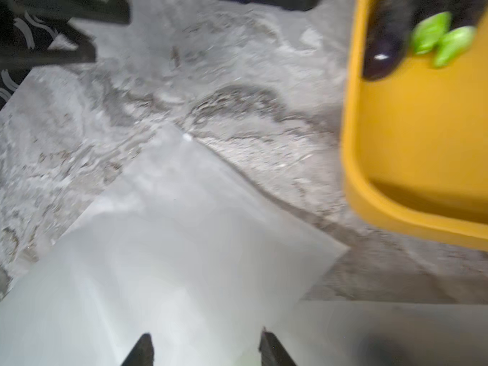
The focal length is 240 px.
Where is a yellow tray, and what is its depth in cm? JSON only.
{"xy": [452, 139], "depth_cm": 22.5}
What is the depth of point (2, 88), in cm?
47.5
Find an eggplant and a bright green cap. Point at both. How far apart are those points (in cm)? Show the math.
Eggplant: pixel (390, 25), depth ≈ 23.3 cm
Bright green cap: pixel (431, 29), depth ≈ 22.7 cm
Gap across the image ≈ 3.5 cm
Depth gap = 23.3 − 22.7 = 0.6 cm
Total distance = √(gap across the image² + depth gap²) = √(3.5² + 0.6²) = 3.6 cm
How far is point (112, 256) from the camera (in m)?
0.276
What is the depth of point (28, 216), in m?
0.334
